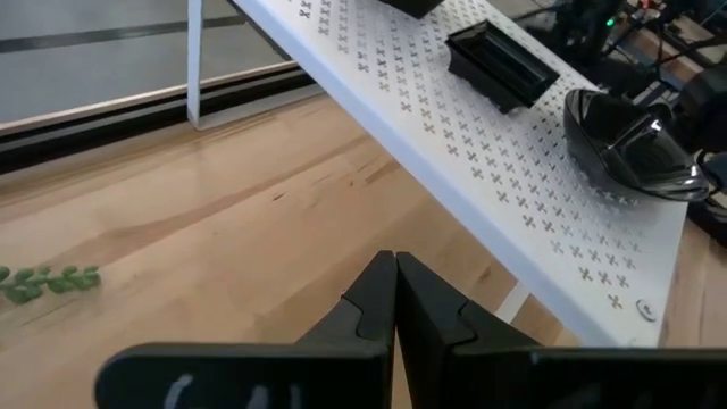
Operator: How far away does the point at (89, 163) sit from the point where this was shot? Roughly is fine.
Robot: Roughly 11 inches
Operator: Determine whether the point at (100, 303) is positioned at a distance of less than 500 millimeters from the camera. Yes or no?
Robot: Yes
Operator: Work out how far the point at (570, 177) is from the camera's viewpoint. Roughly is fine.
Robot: Roughly 8 inches
